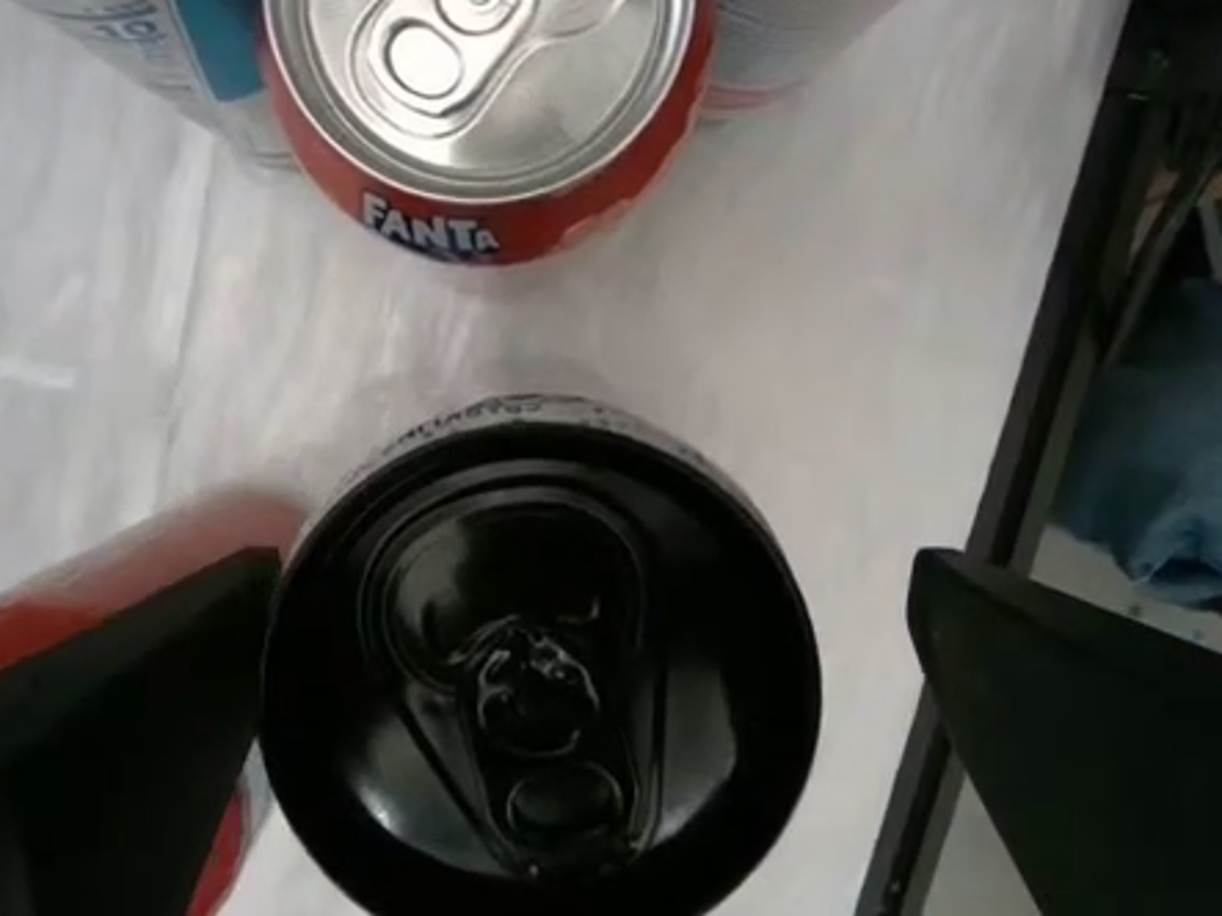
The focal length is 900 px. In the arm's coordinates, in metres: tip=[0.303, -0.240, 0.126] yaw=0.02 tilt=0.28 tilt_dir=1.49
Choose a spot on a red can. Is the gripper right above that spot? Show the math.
Red can: at (484, 51)
Going straight down, the gripper lands at: (590, 584)
Error right in the picture ≈ -0.013 m
Error up in the picture ≈ 0.064 m
Picture right, in the arm's axes = (cos(yaw), sin(yaw)) = (cos(0.02), sin(0.02)) = (1.000, 0.020)
Picture up, in the arm's axes = (-sin(yaw), cos(yaw)) = (-0.020, 1.000)
Move = error right × picture right + error up × picture up = -0.013 × (1.000, 0.020) + 0.064 × (-0.020, 1.000) = (-0.014, 0.064) m
Target = tip + move = (0.303, -0.240) + (-0.014, 0.064) = (0.289, -0.176) m
Distance to move = √((-0.014)² + 0.064²) = 0.066 m
Lined up (within 0.02 m)? 0.066 ≥ 0.02, so no
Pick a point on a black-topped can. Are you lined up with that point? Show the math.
Black-topped can: at (539, 699)
Going straight down, the gripper lands at: (590, 584)
Error right in the picture ≈ -0.008 m
Error up in the picture ≈ -0.005 m
Picture right, in the arm's axes = (cos(yaw), sin(yaw)) = (cos(0.02), sin(0.02)) = (1.000, 0.020)
Picture up, in the arm's axes = (-sin(yaw), cos(yaw)) = (-0.020, 1.000)
Move = error right × picture right + error up × picture up = -0.008 × (1.000, 0.020) + (-0.005) × (-0.020, 1.000) = (-0.008, -0.005) m
Target = tip + move = (0.303, -0.240) + (-0.008, -0.005) = (0.295, -0.245) m
Distance to move = √((-0.008)² + (-0.005)²) = 0.009 m
Lined up (within 0.02 m)? 0.009 < 0.02, so yes
